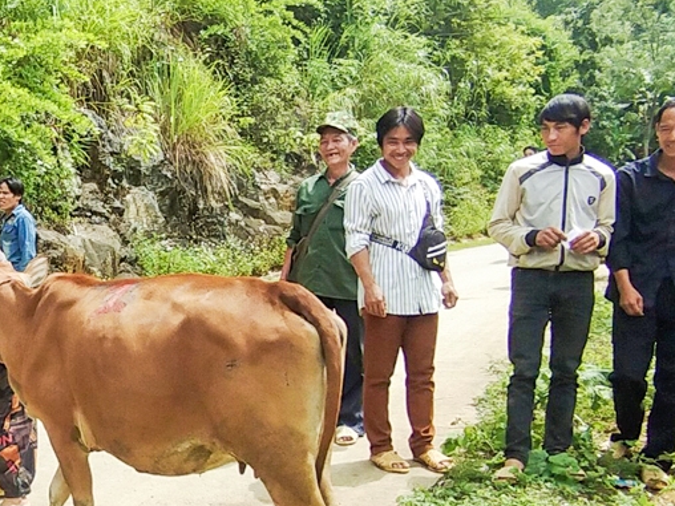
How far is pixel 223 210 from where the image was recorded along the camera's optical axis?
500 inches

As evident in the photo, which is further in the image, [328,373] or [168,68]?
[168,68]

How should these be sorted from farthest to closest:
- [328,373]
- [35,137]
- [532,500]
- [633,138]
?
1. [633,138]
2. [35,137]
3. [532,500]
4. [328,373]

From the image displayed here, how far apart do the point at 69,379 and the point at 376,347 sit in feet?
7.65

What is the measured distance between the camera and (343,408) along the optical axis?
584 cm

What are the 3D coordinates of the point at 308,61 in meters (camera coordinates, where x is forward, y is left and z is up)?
(17.30, 0.66, 3.62)

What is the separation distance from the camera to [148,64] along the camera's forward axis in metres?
12.3

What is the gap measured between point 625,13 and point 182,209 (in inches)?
934

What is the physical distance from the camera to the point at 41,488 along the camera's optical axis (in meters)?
4.89

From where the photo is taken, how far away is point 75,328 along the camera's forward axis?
3.37 meters

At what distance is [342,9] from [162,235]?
371 inches

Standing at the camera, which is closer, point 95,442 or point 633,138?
point 95,442

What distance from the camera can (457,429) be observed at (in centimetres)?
614

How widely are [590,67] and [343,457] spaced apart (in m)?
27.6

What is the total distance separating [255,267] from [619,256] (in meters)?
7.97

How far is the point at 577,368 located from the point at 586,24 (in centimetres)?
3023

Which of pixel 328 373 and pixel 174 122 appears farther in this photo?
pixel 174 122

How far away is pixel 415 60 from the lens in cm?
2132

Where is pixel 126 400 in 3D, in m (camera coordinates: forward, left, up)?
(3.17, 0.79, -0.55)

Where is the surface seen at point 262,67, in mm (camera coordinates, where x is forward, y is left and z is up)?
(15321, 1361, 3164)

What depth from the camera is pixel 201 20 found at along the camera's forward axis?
47.1 feet

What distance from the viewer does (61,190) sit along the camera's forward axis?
370 inches

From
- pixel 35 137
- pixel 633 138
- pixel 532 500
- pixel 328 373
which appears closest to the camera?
pixel 328 373
